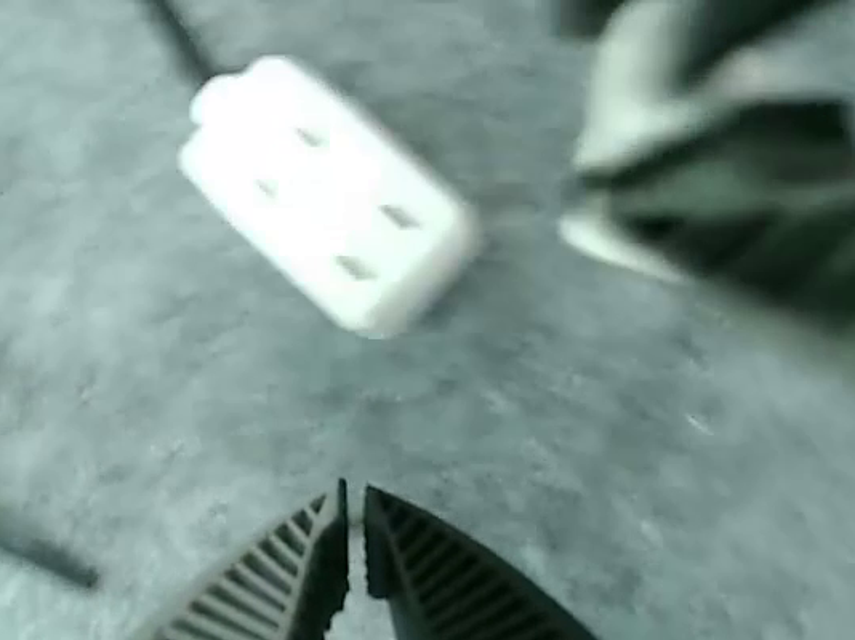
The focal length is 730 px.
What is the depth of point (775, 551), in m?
0.127
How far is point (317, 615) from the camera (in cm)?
10.2
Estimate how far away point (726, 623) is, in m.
0.130
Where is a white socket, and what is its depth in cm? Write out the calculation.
Location: (329, 192)
Endpoints: (205, 84), (437, 296)
Apparent size = √((437 − 205)² + (296 − 84)²) = 314 px
Physical size ≈ 5.1 cm
Depth = focal length × physical size / apparent size = 730 × 5.1 / 314 = 11.9 cm
